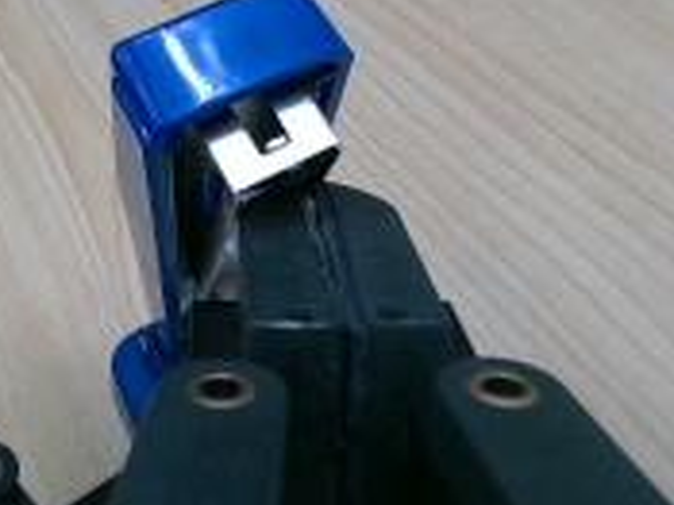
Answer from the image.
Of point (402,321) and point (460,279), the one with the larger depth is point (460,279).
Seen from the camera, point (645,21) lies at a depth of 11.7 in.
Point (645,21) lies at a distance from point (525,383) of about 10.1 in.
